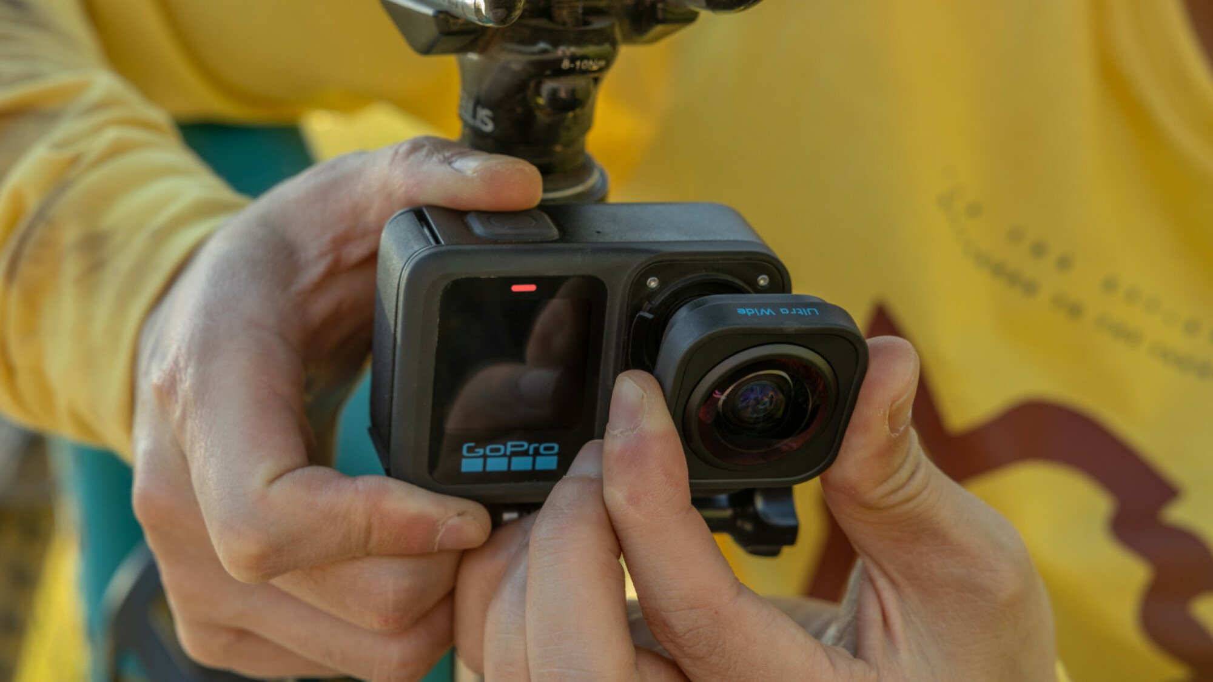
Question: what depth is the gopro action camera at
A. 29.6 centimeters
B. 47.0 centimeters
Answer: A.

